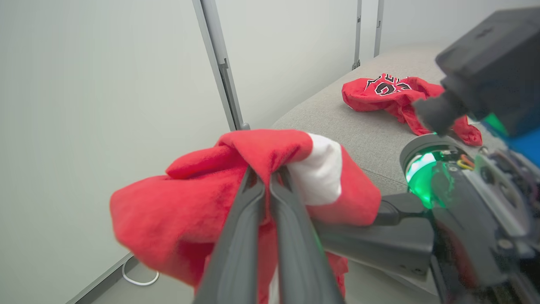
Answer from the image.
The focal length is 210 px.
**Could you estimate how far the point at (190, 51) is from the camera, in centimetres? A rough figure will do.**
Approx. 61 cm

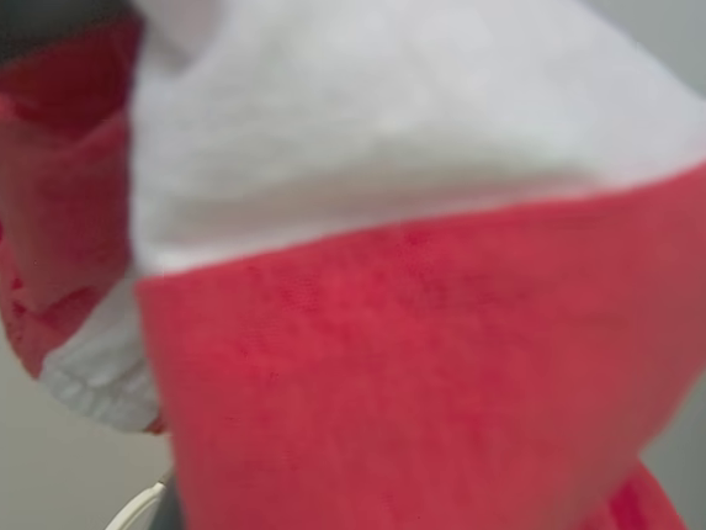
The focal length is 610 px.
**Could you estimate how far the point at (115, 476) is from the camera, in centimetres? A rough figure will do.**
Approx. 63 cm

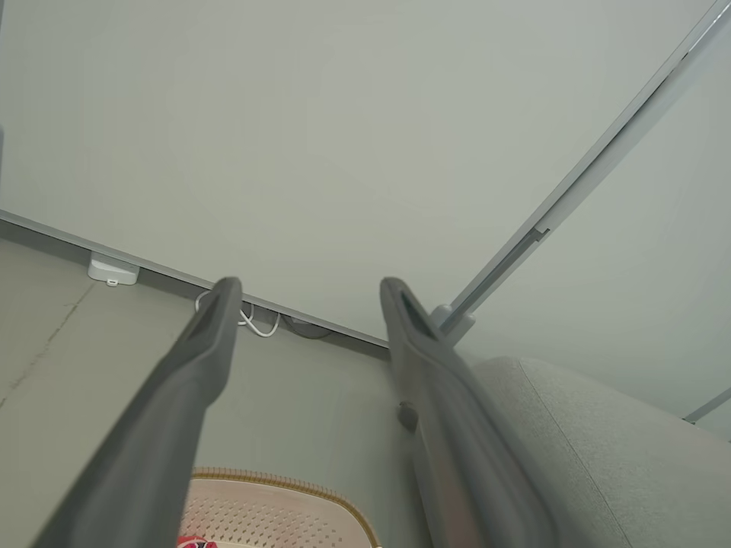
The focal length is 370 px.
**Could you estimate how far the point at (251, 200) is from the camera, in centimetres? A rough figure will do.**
Approx. 67 cm

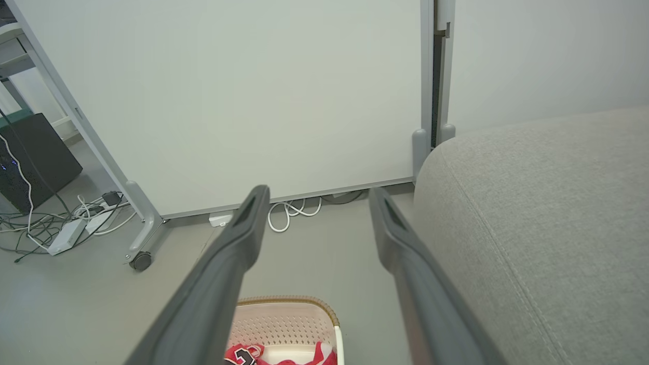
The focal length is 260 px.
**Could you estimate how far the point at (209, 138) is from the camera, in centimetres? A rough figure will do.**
Approx. 75 cm

